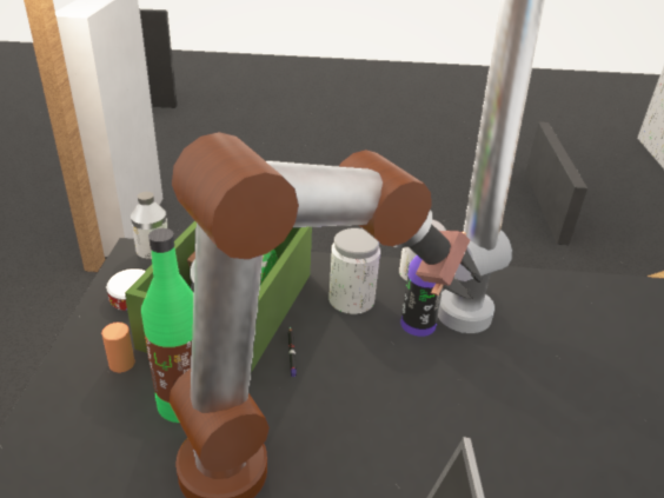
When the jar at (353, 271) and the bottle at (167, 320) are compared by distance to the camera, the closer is the bottle.
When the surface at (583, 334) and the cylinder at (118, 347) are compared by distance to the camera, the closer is the cylinder at (118, 347).
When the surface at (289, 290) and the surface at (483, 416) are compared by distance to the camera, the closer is the surface at (483, 416).
